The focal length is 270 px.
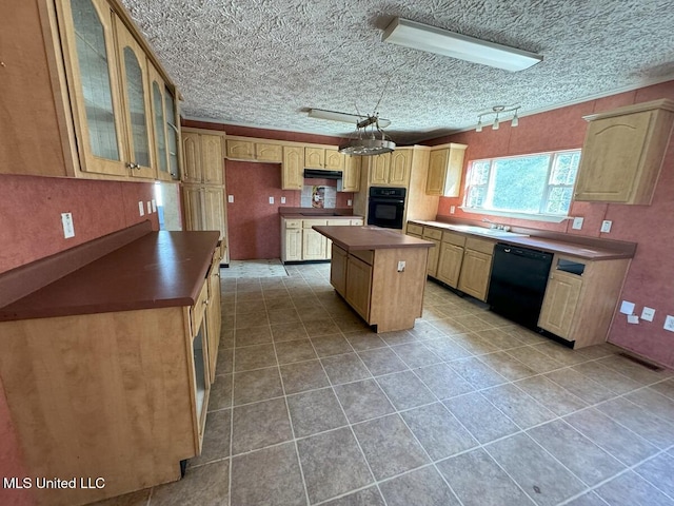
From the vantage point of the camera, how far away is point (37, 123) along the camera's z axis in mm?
906

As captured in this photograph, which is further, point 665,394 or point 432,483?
point 665,394

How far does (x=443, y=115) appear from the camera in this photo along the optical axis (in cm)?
372

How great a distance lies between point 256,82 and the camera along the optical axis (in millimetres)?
2752

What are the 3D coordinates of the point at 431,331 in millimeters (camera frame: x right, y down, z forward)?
(974, 811, 2820)

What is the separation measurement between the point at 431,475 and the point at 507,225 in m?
3.37

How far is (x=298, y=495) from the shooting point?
1260mm

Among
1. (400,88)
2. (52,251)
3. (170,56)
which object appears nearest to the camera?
(52,251)

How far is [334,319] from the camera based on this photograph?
296 cm

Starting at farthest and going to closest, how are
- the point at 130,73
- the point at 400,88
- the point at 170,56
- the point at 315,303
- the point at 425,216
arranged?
the point at 425,216 > the point at 315,303 > the point at 400,88 > the point at 170,56 > the point at 130,73

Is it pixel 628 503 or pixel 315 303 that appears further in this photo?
pixel 315 303

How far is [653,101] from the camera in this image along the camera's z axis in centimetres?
217

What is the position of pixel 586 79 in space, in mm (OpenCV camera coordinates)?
(2216, -1541, 2428)

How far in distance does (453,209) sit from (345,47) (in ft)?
11.1

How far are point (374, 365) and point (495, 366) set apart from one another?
40.1 inches

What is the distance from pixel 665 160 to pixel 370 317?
2.87 meters

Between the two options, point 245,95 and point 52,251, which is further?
point 245,95

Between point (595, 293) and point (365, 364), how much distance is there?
2245 millimetres

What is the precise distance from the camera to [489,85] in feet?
8.72

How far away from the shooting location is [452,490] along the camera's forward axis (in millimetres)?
1308

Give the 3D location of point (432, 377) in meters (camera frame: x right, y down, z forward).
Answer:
(0.74, 0.96, 2.11)

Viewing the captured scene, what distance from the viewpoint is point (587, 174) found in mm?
2627

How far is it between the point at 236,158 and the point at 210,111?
2.64 ft
